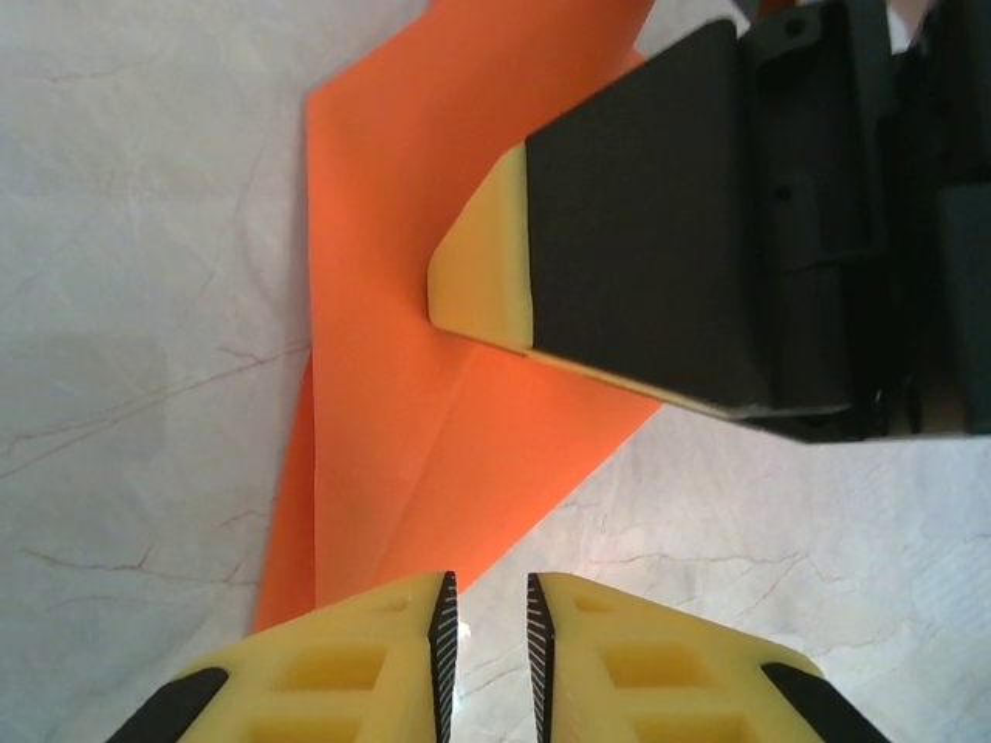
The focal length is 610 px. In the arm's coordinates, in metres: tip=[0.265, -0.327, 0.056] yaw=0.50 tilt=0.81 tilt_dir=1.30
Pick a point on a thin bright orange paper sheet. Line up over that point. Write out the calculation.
Thin bright orange paper sheet: pixel (438, 441)
Spot straight below the gripper: (380, 560)
Error right in the picture ~ 0.013 m
Error up in the picture ~ 0.025 m
Picture right, in the arm's axes = (cos(yaw), sin(yaw)) = (cos(0.50), sin(0.50)) = (0.878, 0.479)
Picture up, in the arm's axes = (-sin(yaw), cos(yaw)) = (-0.479, 0.878)
Move = error right * picture right + error up * picture up = 0.013 * (0.878, 0.479) + 0.025 * (-0.479, 0.878) = (-0.001, 0.028) m
Goal = tip + move = (0.265, -0.327) + (-0.001, 0.028) = (0.264, -0.299) m
Length of the move = sqrt((-0.001)**2 + 0.028**2) = 0.028 m
Lined up to begin with (within 0.02 m)? 0.028 >= 0.02, so no
